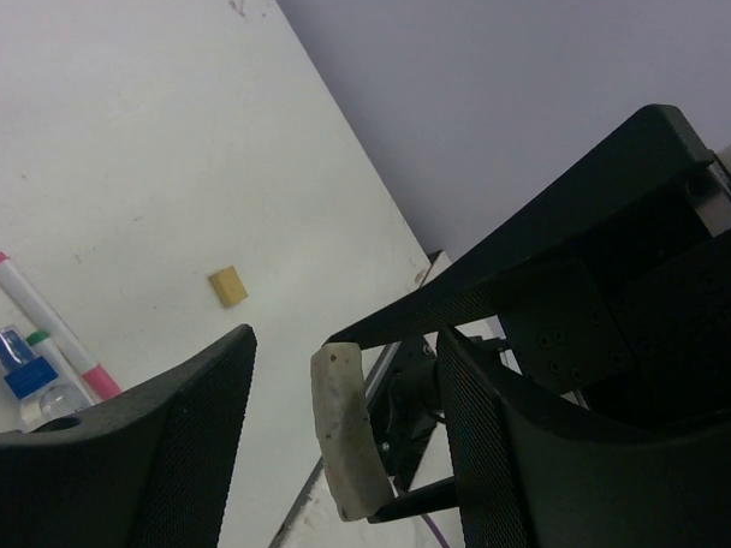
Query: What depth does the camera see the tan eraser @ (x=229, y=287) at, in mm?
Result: 415mm.
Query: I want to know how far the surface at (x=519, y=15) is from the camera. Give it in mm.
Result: 587mm.
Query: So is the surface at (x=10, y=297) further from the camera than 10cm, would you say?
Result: Yes.
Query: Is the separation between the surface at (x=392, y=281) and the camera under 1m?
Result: Yes.
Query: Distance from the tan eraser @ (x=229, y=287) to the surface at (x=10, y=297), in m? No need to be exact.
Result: 0.16m.
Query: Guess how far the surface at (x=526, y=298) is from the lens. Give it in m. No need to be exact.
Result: 0.18m.
